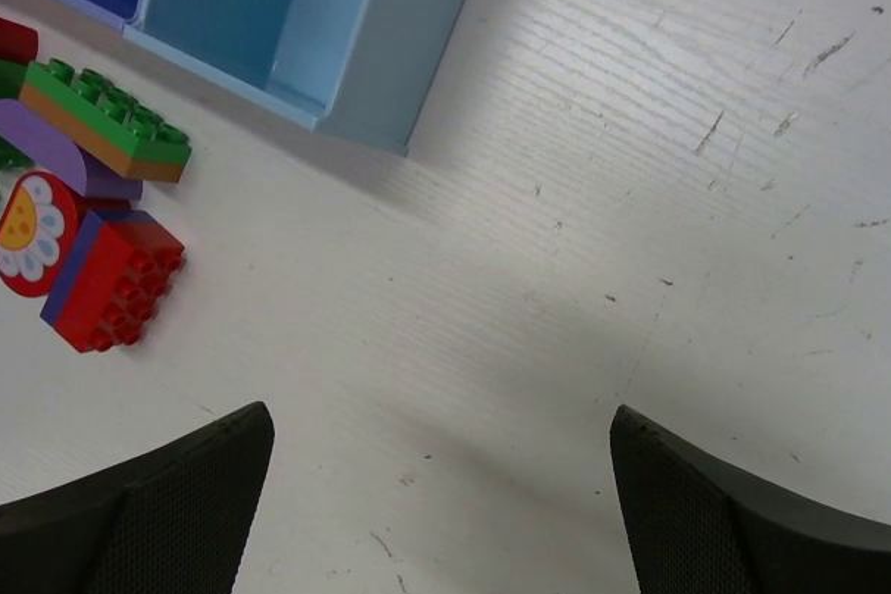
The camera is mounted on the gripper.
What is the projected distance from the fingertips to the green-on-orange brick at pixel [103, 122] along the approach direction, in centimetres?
14.8 cm more.
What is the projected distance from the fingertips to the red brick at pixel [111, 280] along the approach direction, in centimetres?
10.7 cm more.
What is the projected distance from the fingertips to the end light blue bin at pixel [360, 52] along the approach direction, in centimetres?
9.8 cm more.
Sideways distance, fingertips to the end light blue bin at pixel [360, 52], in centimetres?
2.5 cm to the left, roughly.
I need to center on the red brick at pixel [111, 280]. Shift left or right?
The answer is left.
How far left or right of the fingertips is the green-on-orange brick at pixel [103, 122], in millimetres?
Something like 148 mm to the left.
